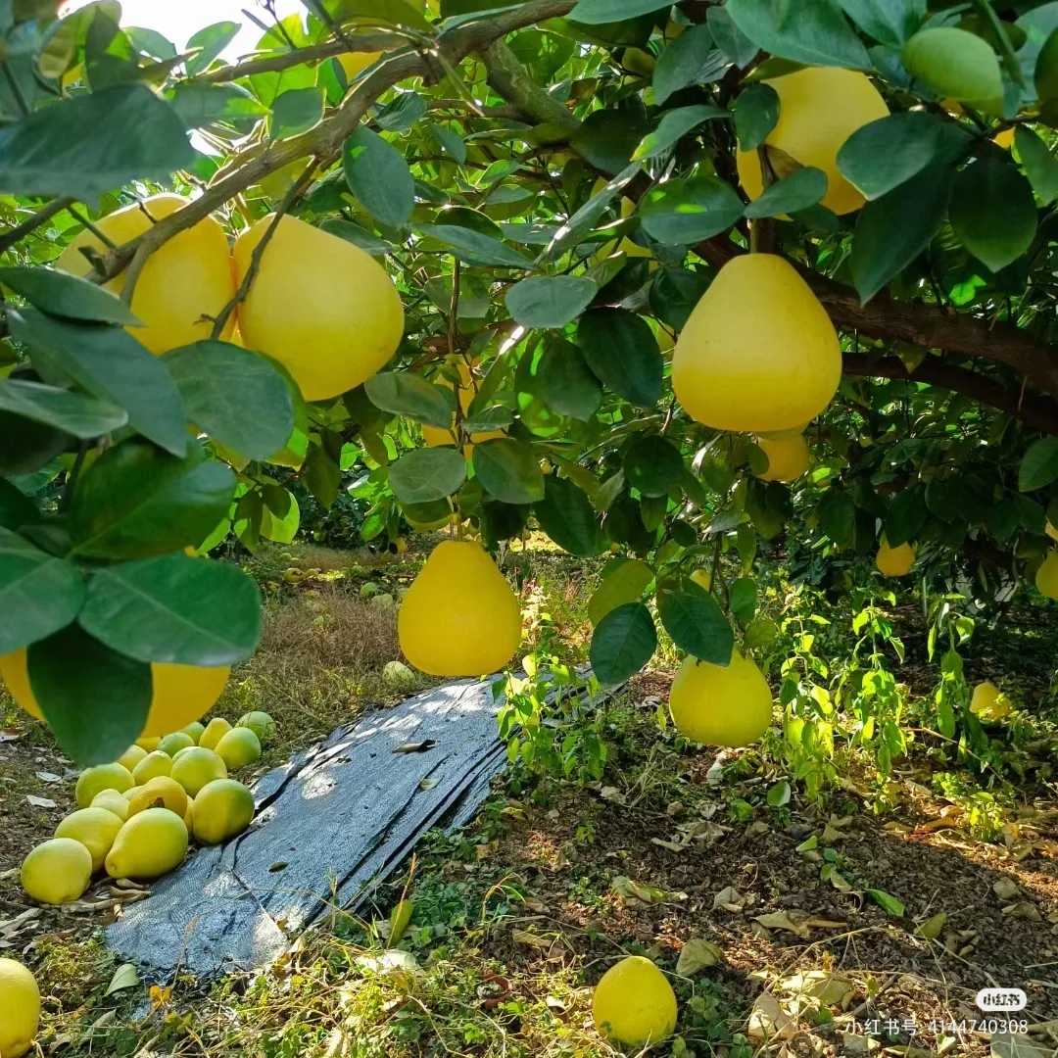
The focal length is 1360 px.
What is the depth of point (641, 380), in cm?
137.4
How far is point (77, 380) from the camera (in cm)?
85.0
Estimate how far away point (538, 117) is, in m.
1.467
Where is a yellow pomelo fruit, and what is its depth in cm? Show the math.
Position in the image: (317, 307)
Edge pixels: (252, 228), (372, 372)
Size in the image = sqrt((372 - 252)**2 + (372 - 228)**2) = 187 px
Physical size ~ 15.0 cm
Depth = focal length * physical size / size in the image = 1360 * 15.0 / 187 = 109.1 cm
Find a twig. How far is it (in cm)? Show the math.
Position in the image: (262, 247)
Edge pixels: (213, 338), (314, 158)
Size in the image = sqrt((314 - 213)**2 + (338 - 158)**2) = 206 px
Physical size ~ 16.3 cm
Depth = focal length * physical size / size in the image = 1360 * 16.3 / 206 = 107.6 cm
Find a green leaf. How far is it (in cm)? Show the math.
Position in the image: (173, 611)
Edge pixels: (84, 603), (261, 618)
Size in the image = sqrt((261 - 84)**2 + (618 - 603)**2) = 178 px
Physical size ~ 10.2 cm
Depth = focal length * physical size / size in the image = 1360 * 10.2 / 178 = 77.9 cm
